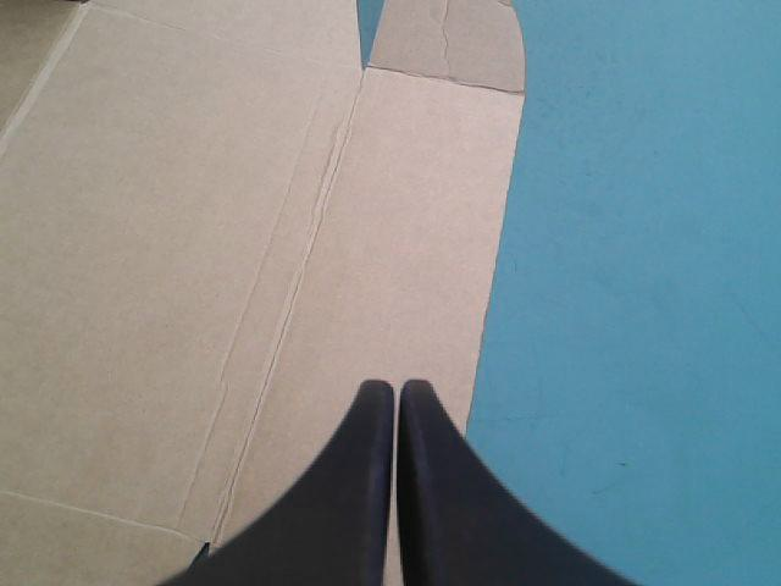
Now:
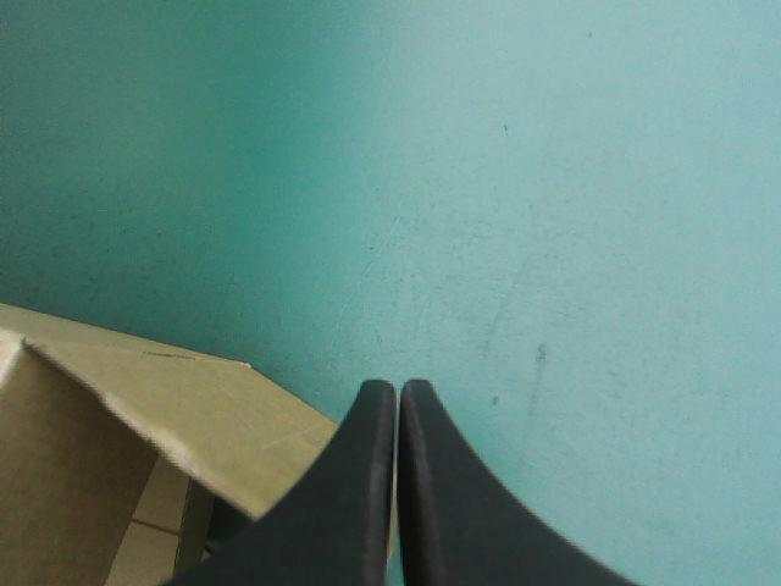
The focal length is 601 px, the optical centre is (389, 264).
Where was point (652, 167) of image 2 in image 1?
out of view
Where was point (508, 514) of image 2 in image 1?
on the gripper
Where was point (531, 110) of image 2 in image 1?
out of view
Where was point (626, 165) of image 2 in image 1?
out of view
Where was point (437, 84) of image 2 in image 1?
out of view
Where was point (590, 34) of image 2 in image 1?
out of view
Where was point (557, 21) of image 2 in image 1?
out of view
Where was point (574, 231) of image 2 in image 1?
out of view
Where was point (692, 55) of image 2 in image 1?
out of view
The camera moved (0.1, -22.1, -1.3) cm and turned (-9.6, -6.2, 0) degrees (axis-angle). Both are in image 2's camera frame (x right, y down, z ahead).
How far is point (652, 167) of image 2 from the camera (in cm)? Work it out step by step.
Match in image 1: out of view, so can't triangulate
Estimated depth ~ 37.4 cm
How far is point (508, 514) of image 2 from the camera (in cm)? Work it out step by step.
Match in image 1: it moves with the camera, so can't triangulate
Estimated depth ~ 7.5 cm
